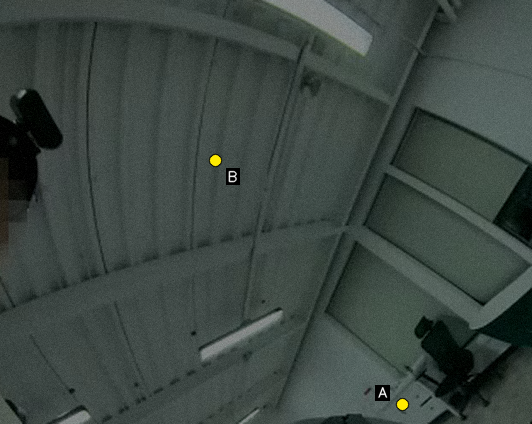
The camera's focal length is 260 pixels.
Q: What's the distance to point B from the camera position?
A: The camera is 212 cm from point B.
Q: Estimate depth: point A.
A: Estimated at 236 cm.
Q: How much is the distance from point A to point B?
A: Around 354 cm, point to point.
